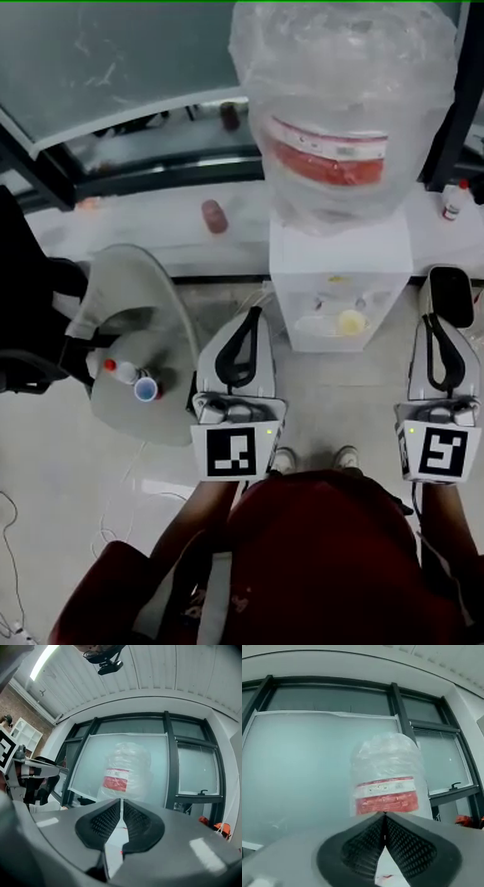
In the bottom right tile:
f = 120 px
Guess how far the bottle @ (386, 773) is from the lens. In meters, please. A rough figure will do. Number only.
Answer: 0.32
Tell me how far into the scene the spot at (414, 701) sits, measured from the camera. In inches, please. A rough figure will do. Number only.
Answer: 62
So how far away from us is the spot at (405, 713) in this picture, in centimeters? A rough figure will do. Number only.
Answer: 118
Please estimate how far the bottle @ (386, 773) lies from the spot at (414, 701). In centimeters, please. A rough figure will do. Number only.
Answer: 177
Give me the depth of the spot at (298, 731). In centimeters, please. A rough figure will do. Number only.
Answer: 104
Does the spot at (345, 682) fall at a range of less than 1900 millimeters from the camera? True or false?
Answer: true
